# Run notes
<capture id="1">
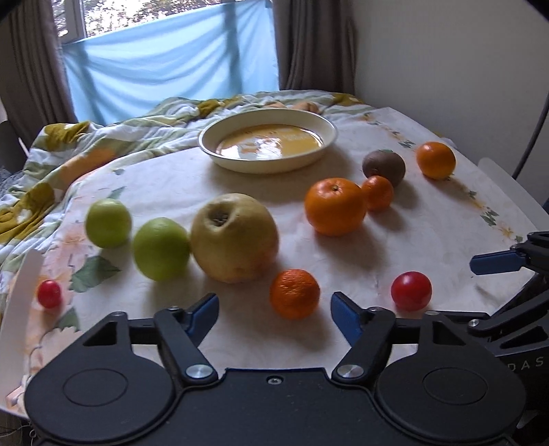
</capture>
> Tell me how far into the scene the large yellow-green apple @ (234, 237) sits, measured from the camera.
The camera is 172 millimetres from the large yellow-green apple @ (234, 237).
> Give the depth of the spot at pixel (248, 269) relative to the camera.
181 millimetres.
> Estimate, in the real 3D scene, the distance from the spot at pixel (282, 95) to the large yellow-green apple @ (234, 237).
approx 1231 millimetres
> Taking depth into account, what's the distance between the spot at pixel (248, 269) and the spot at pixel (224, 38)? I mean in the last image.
Estimated: 1547 millimetres.
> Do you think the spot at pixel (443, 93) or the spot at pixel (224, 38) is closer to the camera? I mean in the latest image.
The spot at pixel (443, 93), it seems.
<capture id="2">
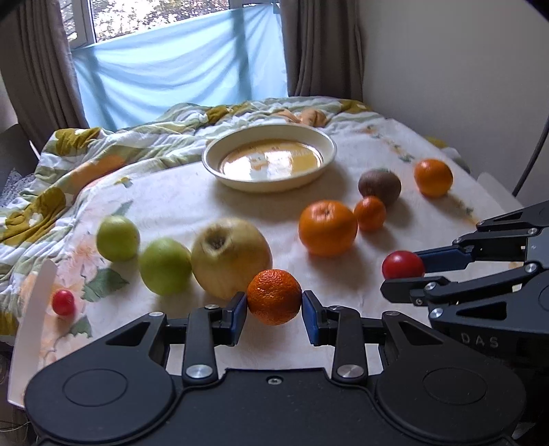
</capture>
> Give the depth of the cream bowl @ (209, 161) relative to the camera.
The camera is 353 millimetres from the cream bowl @ (209, 161).
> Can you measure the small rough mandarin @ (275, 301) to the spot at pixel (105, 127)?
The distance is about 1739 millimetres.
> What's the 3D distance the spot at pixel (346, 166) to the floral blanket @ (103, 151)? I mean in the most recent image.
Around 871 millimetres, point to point.
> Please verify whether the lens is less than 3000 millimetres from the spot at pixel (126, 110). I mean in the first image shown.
Yes.
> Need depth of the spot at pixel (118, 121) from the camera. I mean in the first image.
Its depth is about 1247 millimetres.
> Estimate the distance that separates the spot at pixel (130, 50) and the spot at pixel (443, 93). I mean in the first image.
I'd say 1590 millimetres.
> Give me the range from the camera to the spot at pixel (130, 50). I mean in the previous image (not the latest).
983 millimetres from the camera.
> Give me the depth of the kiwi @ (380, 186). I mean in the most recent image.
It's about 278 millimetres away.
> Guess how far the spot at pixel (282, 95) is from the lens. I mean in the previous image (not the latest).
I'd estimate 1158 millimetres.
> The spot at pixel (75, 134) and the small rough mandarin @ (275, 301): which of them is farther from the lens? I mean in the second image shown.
The spot at pixel (75, 134) lies farther out.
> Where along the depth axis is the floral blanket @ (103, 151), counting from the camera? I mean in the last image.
Around 756 millimetres.
